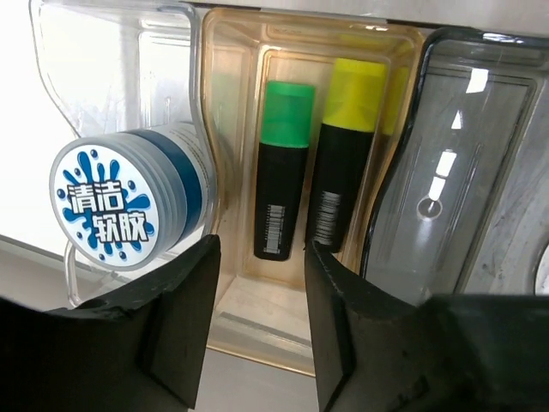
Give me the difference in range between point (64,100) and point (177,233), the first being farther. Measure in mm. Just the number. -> 64
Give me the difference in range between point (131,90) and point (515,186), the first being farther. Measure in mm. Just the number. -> 31
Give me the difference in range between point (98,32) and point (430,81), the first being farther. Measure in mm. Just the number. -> 33
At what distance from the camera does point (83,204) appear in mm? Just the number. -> 154
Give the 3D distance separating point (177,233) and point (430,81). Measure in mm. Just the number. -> 146
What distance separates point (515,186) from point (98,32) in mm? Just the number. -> 256
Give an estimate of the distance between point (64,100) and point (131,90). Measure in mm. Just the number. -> 53
